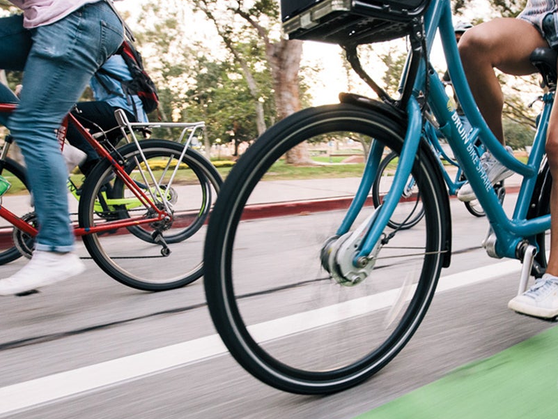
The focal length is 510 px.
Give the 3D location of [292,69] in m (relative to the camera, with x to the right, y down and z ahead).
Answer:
(0.43, -4.05, 14.94)

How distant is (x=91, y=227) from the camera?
2.76 metres

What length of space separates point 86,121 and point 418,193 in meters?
2.06

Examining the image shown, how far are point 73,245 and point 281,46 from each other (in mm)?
13350

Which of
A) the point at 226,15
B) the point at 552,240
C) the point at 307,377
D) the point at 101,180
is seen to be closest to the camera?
the point at 307,377

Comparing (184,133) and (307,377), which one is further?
(184,133)

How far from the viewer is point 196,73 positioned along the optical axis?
43.2 metres

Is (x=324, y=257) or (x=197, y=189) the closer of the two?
(x=324, y=257)

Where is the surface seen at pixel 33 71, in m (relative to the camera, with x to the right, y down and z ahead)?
(-1.06, -0.60, 2.34)

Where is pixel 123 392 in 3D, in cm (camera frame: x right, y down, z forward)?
(-51, 60, 174)

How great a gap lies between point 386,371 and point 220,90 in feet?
127

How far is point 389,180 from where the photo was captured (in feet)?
5.51

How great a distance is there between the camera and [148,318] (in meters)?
2.48

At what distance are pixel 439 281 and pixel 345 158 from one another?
1511 millimetres

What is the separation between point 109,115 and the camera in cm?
312

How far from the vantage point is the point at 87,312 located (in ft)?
8.43

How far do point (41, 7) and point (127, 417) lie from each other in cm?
175

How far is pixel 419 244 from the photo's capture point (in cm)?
182

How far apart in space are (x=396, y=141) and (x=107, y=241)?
252 cm

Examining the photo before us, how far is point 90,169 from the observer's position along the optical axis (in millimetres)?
2964

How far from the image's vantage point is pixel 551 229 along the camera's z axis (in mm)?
2100

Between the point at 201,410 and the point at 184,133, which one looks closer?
the point at 201,410

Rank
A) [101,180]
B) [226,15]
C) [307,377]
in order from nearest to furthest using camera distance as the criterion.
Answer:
[307,377]
[101,180]
[226,15]
